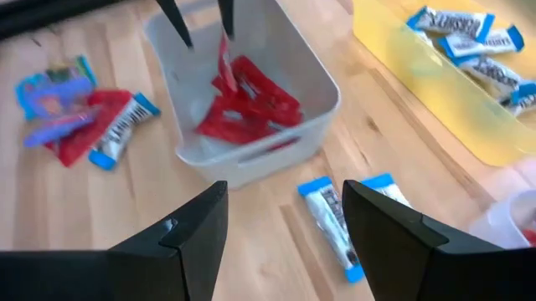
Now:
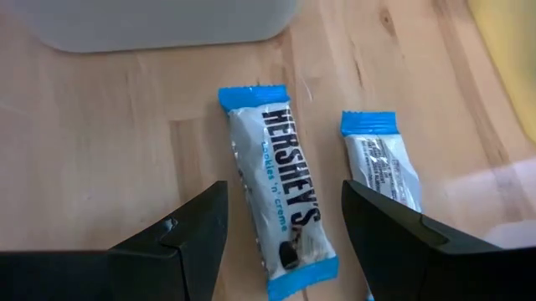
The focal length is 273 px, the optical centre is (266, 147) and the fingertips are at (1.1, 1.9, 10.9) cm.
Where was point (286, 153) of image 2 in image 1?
[336, 208]
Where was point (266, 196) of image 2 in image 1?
[333, 230]
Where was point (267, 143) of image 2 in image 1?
[327, 206]
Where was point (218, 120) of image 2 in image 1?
[301, 203]
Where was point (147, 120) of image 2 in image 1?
[270, 209]
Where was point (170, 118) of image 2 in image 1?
[278, 204]
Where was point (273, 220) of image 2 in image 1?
[339, 241]
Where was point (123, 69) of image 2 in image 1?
[255, 190]
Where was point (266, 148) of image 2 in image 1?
[327, 209]
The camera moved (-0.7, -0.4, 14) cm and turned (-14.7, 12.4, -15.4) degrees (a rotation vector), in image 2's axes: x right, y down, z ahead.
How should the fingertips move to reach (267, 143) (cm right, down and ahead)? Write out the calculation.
Same point in image 1: (327, 206)
Lens distortion: small
Without the rotation = (327, 206) rotated by (14.7, -12.4, 15.4) degrees = (259, 141)
Shift in x = 259 - 267 = -8 px, too small to triangulate
Estimated depth ≈ 11.6 cm
Right of the camera = (x - centre x) × depth / focal length = (267 - 266) × 11.6 / 273 = 0.0 cm
Down from the camera = (y - centre y) × depth / focal length = (143 - 147) × 11.6 / 273 = -0.2 cm
From the fingertips = (right, down, depth) - fingertips = (0.0, -0.2, 11.6) - (1.1, 1.9, 10.9) = (-1.1, -2.1, 0.7) cm
Would the fingertips close on that exact spot? maybe
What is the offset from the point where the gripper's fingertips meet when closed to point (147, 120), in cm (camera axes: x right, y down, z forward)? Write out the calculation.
Same point in image 1: (270, 209)
Lens distortion: small
Without the rotation = (270, 209) rotated by (14.7, -12.4, 15.4) degrees = (204, 130)
Shift in x = 204 - 147 = 57 px
Pixels from centre = 204 - 266 = -62 px
Depth = (focal length × move right - pixels from centre × move ahead) / shift = (273 × (-0.7) - (-62) × 14) / 57 = (-191.1 - (-868)) / 57 = 676.9 / 57 = 11.9 cm
Right of the camera = (x - centre x) × depth / focal length = (147 - 266) × 11.9 / 273 = -5.2 cm
Down from the camera = (y - centre y) × depth / focal length = (120 - 147) × 11.9 / 273 = -1.2 cm
From the fingertips = (right, down, depth) - fingertips = (-5.2, -1.2, 11.9) - (1.1, 1.9, 10.9) = (-6.3, -3.1, 1.0) cm
Would the fingertips close on that exact spot? no
